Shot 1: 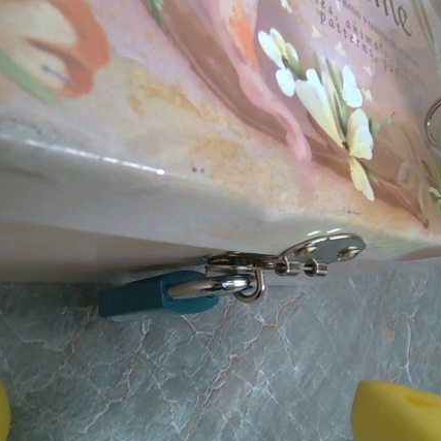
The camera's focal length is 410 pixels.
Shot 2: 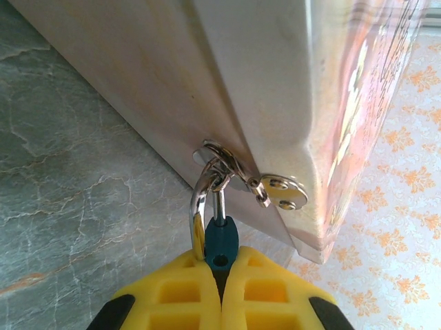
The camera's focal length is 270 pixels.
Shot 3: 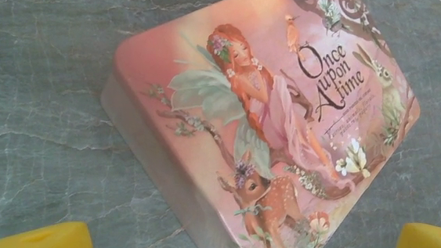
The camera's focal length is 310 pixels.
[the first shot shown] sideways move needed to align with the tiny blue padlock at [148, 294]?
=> 8 millimetres left
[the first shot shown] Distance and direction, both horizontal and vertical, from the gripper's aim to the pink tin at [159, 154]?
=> 3 millimetres left, then 62 millimetres up
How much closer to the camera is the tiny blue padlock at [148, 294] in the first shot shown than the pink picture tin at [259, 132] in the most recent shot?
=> 96 millimetres
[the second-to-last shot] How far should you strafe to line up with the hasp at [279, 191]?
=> 16 millimetres right
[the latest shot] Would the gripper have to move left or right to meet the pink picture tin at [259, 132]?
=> right
